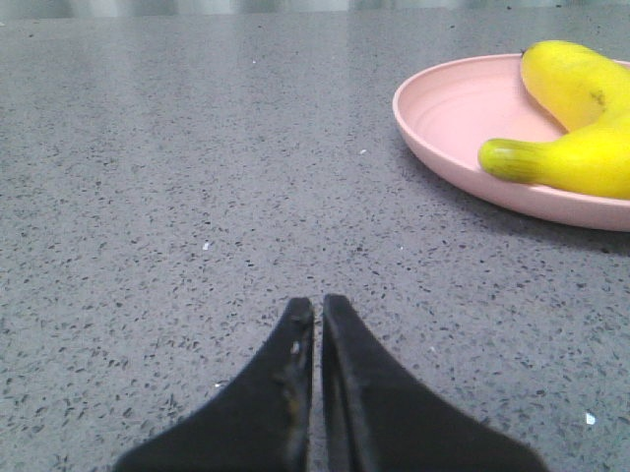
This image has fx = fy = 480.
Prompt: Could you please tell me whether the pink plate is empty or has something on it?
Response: It has something on it

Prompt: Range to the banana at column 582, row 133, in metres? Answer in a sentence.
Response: From the viewpoint of this photo, the banana at column 582, row 133 is 0.209 m away.

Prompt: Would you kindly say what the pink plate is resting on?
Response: A speckled grey surface

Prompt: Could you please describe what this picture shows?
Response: A pink plate holding yellow banana-shaped fruit sits on a speckled grey surface, with dark gripper fingers visible at the bottom of the view.

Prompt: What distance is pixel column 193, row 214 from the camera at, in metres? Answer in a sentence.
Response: In this image, the depth of pixel column 193, row 214 is roughly 0.238 m.

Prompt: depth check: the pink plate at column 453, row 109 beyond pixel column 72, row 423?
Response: Yes.

